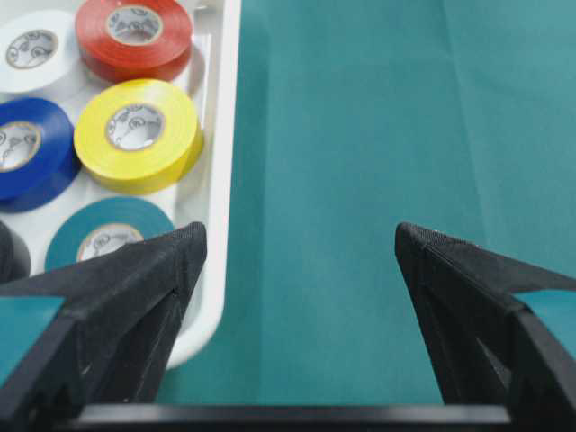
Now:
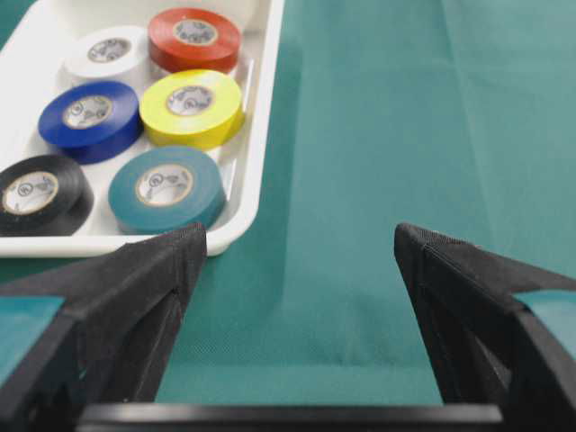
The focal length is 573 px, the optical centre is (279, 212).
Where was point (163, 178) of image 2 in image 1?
[110, 238]
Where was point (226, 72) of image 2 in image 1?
[176, 75]
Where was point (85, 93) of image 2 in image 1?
[6, 117]
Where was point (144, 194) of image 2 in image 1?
hidden
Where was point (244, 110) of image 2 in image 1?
[202, 128]
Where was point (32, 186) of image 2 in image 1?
out of view
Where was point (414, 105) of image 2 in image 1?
[404, 118]
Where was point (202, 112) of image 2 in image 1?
[151, 145]
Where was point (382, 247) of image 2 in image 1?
[370, 325]
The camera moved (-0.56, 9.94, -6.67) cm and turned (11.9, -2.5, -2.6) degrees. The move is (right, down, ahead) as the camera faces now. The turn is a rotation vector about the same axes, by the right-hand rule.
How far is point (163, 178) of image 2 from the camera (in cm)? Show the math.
In image 1: (110, 238)
Lens distortion: small
Without the rotation = (110, 238) rotated by (-11.9, 2.5, 2.6) degrees = (129, 352)
Parallax in y = 352 - 178 = 174 px
Pixels from centre = 352 - 212 = 140 px
Depth = (focal length * move down - pixels from centre * move ahead) / parallax = (573 * 9.94 - 140 * (-6.67)) / 174 = (5695.62 - (-933.8)) / 174 = 6629.42 / 174 = 38.1 cm
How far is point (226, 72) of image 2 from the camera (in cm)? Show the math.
In image 1: (176, 75)
Lens distortion: small
Without the rotation = (176, 75) rotated by (-11.9, 2.5, 2.6) degrees = (208, 193)
Parallax in y = 193 - 72 = 121 px
Pixels from centre = 193 - 212 = -19 px
Depth = (focal length * move down - pixels from centre * move ahead) / parallax = (573 * 9.94 - (-19) * (-6.67)) / 121 = (5695.62 - 126.73) / 121 = 5568.89 / 121 = 46.0 cm
